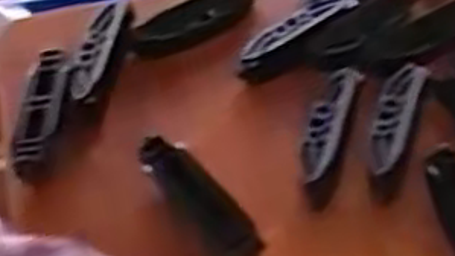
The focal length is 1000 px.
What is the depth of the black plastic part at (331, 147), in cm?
48.2
